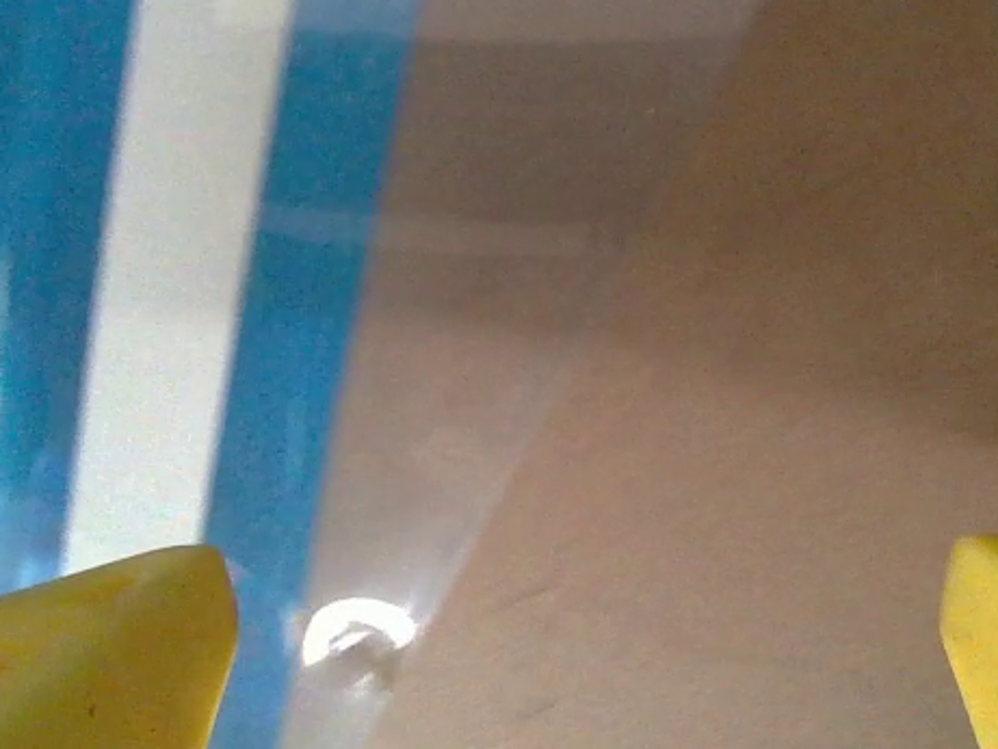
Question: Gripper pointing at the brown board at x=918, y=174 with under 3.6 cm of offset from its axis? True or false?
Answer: false

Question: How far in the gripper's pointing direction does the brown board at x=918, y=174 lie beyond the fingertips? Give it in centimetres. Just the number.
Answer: 4

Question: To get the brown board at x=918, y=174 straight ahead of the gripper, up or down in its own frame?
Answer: up

